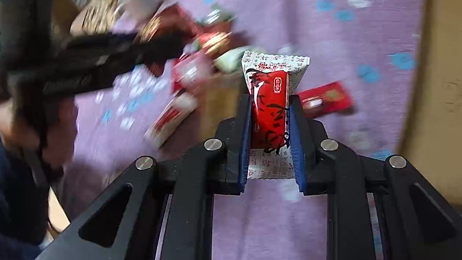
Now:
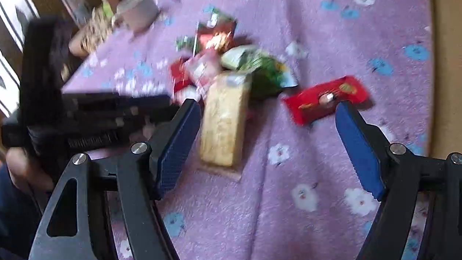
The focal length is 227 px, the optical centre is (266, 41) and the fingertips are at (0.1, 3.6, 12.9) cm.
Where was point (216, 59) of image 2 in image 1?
[209, 61]
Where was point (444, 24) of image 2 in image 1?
[435, 33]
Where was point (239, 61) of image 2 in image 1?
[234, 63]
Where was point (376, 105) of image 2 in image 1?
[359, 112]
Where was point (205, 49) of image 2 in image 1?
[202, 48]
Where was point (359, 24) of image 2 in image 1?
[352, 28]
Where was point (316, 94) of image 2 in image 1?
[305, 99]
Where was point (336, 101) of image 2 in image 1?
[323, 106]
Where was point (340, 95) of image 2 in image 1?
[325, 101]
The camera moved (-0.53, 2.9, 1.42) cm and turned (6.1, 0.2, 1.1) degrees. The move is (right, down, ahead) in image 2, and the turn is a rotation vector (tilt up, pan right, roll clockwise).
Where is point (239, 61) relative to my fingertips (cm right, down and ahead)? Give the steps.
Match in image 1: (234, 63)
Lens distortion: small
Corrected for the turn = (234, 63) rotated by (-6.1, -0.2, -1.1) degrees = (233, 88)
Shift in y = 88 - 61 = 27 px
Pixels from centre = 88 - 41 = 47 px
Depth = (focal length * move down - pixels from centre * move ahead) / shift = (227 * 2.9 - 47 * 1.42) / 27 = (658.3 - 66.74) / 27 = 591.56 / 27 = 21.9 cm
Right of the camera = (x - centre x) * depth / focal length = (239 - 266) * 21.9 / 227 = -2.6 cm
Down from the camera = (y - centre y) * depth / focal length = (61 - 41) * 21.9 / 227 = 1.9 cm
Offset = (right, down, depth) - fingertips = (-2.6, 1.9, 21.9) - (0.1, 3.6, 12.9) = (-2.7, -1.7, 9.0) cm
Is that point where the fingertips would close? no
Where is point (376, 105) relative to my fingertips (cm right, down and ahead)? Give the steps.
Match in image 1: (359, 112)
Lens distortion: large, but it has little effect on this depth
Corrected for the turn = (359, 112) rotated by (-6.1, -0.2, -1.1) degrees = (363, 138)
Shift in y = 138 - 105 = 33 px
Pixels from centre = 138 - 41 = 97 px
Depth = (focal length * move down - pixels from centre * move ahead) / shift = (227 * 2.9 - 97 * 1.42) / 33 = (658.3 - 137.74) / 33 = 520.56 / 33 = 15.8 cm
Right of the camera ≈ 8.6 cm
Down from the camera ≈ 5.0 cm
Offset = (right, down, depth) - fingertips = (8.6, 5.0, 15.8) - (0.1, 3.6, 12.9) = (8.5, 1.4, 2.9) cm
Is that point where the fingertips would close? no
